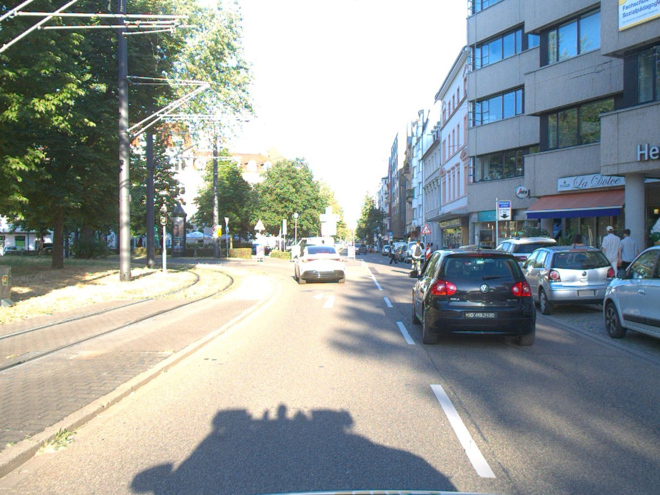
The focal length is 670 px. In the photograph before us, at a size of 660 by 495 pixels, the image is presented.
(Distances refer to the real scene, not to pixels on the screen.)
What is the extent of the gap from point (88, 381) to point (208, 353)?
7.64ft

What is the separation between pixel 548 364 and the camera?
8.68 metres

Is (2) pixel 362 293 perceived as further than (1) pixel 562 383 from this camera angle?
Yes

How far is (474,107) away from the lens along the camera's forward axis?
48545mm

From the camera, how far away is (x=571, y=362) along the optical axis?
8.89m

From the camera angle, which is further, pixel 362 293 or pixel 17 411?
pixel 362 293

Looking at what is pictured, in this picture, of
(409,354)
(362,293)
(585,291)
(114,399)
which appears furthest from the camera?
(362,293)

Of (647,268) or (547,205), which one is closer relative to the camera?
(647,268)

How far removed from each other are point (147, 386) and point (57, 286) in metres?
14.4

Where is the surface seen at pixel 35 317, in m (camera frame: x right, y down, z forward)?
(-6.08, 1.38, 14.00)

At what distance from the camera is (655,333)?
388 inches

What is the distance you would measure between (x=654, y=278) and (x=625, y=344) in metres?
1.20

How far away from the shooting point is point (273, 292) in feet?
69.0

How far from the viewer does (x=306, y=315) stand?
580 inches

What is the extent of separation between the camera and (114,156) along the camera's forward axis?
90.7 ft

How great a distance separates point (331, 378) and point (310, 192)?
61.7 meters

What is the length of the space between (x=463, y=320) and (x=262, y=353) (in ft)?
9.58

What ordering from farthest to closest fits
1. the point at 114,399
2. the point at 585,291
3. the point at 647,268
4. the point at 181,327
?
the point at 585,291 > the point at 181,327 > the point at 647,268 > the point at 114,399

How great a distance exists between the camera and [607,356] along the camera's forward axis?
9.42m

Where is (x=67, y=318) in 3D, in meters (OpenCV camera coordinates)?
(-5.34, 1.38, 13.78)

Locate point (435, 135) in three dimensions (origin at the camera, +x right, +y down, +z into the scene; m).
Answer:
(12.51, -12.68, 78.58)

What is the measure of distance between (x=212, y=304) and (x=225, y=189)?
62204 mm

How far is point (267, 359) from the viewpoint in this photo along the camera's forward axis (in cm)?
901
